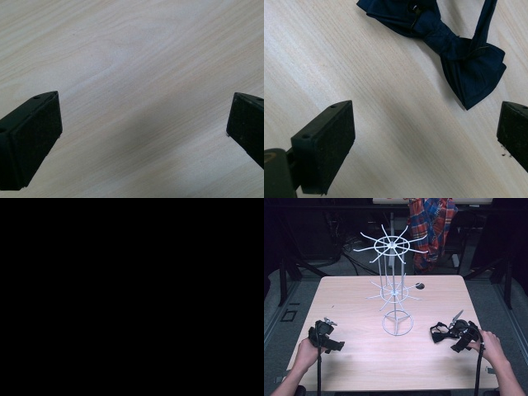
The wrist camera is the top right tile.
- What depth does the camera see the tight central knot at [434, 31] at?
- 12.6 cm
- How far is the tight central knot at [434, 31] away from the thin strap at [485, 19]?
- 3.5 cm
- In this photo, does the thin strap at [485, 19] lie less than 7 cm from the point the shot was taken from? Write 1 for yes and 0 for no.
- 0
- I'd like to know the distance between the point at [338, 138] and the point at [438, 114].
- 9.3 cm
- What's the z-distance of the point at [438, 114] from the camera?
- 15.0 cm
- what depth is the point at [356, 34] at
- 13.8 cm
